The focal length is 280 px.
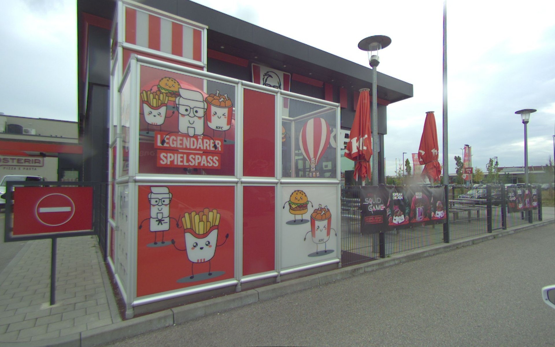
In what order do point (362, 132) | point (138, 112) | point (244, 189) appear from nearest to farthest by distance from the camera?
point (138, 112), point (244, 189), point (362, 132)

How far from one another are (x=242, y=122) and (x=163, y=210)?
4.62 ft

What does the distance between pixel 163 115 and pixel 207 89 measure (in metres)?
0.65

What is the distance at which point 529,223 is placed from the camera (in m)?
9.73

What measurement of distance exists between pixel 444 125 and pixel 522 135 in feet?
21.7

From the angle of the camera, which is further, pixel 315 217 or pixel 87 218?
pixel 315 217

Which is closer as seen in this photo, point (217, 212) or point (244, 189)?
point (217, 212)

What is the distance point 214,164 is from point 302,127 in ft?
7.54

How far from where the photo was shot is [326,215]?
4476 mm

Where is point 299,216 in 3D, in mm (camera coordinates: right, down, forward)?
(284, 573, 4144)

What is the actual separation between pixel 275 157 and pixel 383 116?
14.1 m

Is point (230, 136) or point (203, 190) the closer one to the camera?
point (203, 190)

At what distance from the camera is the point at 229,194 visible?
11.5 ft

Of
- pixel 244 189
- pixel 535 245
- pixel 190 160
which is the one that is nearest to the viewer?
pixel 190 160

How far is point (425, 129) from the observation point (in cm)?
1164

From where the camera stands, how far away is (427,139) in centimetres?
1156

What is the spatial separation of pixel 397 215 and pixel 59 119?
46427mm

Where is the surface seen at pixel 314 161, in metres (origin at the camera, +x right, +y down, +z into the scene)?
(0.62, -0.24, 5.01)

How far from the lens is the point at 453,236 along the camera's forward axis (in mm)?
6823

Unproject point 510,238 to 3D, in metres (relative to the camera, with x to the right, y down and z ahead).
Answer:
(5.96, 1.54, 7.34)

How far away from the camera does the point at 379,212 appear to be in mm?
5086

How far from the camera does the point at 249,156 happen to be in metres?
3.70

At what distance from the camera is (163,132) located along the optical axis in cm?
365
